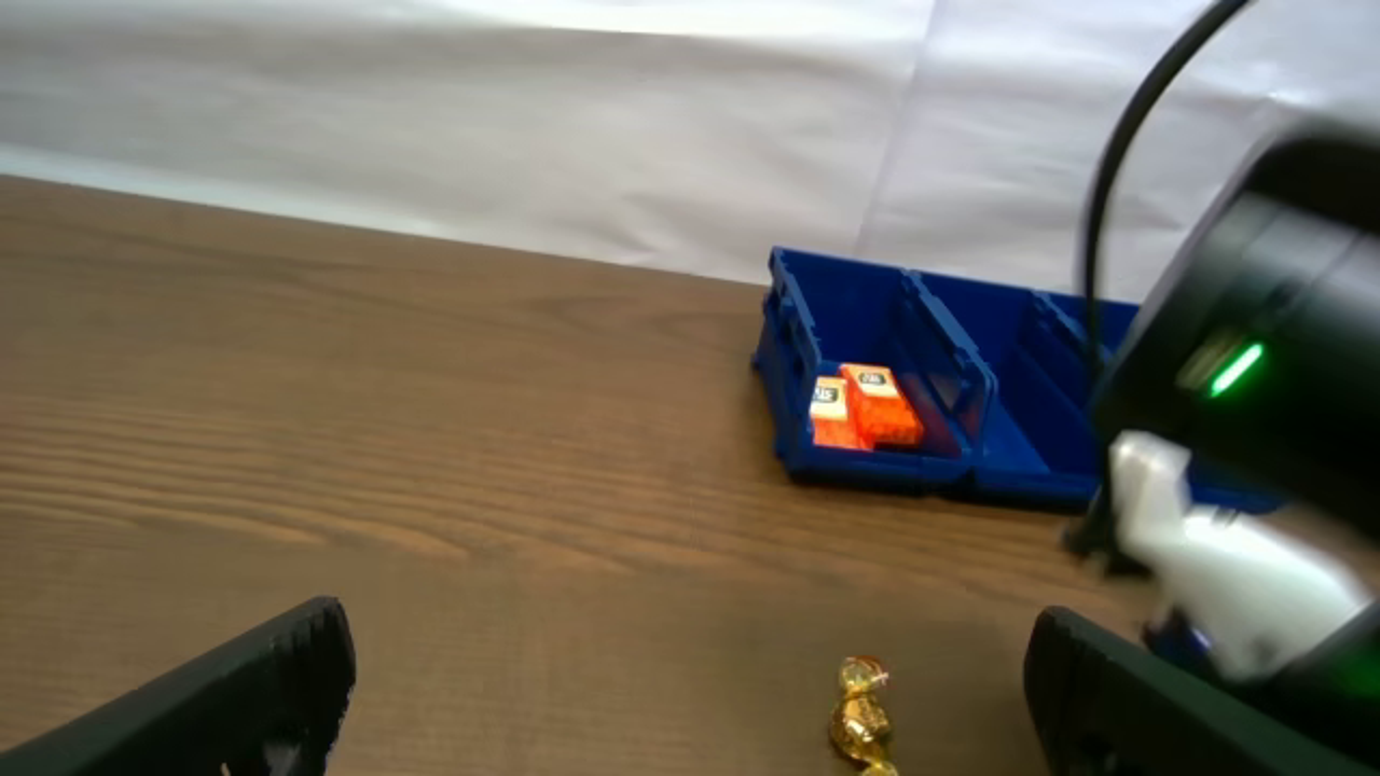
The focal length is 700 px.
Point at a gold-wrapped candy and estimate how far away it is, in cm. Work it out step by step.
Pixel: (859, 725)
Opposite edges: (831, 720), (885, 715)
Size in the image = sqrt((885 - 831)^2 + (720 - 715)^2) = 54 px
Actual size ≈ 2.0 cm
Distance from the camera = focal length * actual size / size in the image = 700 * 2.0 / 54 = 25.9 cm
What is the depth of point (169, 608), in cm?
26.3
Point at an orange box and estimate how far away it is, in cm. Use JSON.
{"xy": [878, 408], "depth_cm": 40.5}
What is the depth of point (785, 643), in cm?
30.1
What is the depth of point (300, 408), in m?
0.374
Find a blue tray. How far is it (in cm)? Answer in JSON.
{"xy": [984, 419], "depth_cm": 37.0}
